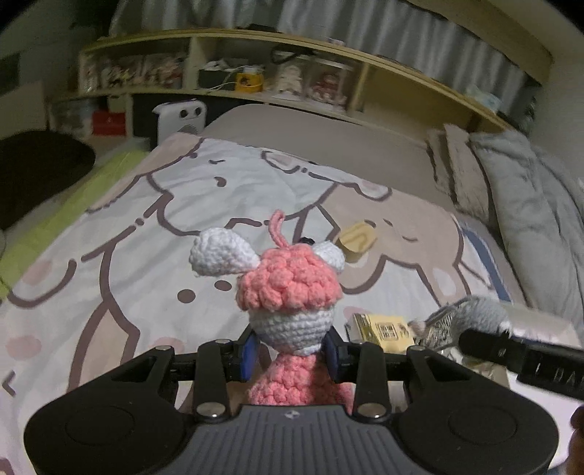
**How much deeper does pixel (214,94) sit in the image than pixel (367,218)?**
approx. 45.9 cm

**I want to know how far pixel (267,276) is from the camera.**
approx. 12.1 cm

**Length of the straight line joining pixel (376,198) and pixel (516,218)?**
approx. 43.2 cm

